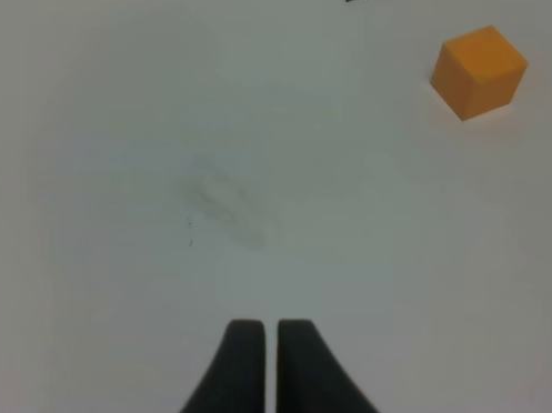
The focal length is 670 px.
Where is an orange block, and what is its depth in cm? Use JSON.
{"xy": [479, 70], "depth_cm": 39.6}
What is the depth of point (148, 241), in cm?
37.1
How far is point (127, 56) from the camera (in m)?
0.454
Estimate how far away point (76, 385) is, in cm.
32.5
